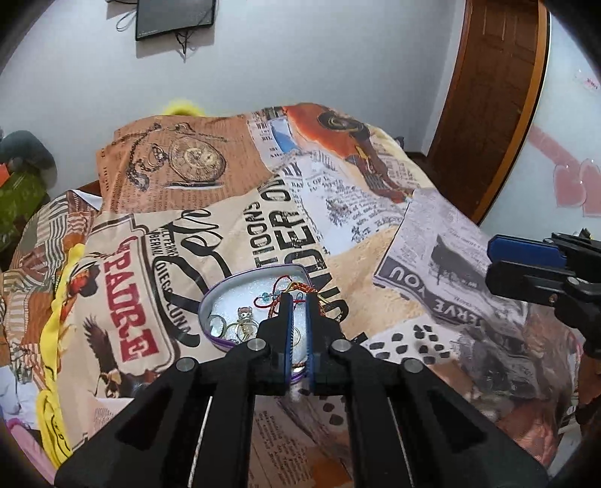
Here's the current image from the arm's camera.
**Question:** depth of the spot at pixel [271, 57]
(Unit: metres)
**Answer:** Somewhere near 0.963 m.

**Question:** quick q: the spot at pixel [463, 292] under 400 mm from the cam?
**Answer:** yes

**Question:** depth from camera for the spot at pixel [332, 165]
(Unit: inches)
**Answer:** Close to 16.2 in.

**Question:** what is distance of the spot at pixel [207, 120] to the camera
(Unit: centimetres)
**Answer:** The camera is 54.8 cm from the spot at pixel [207, 120].

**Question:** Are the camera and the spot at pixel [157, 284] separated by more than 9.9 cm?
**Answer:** yes

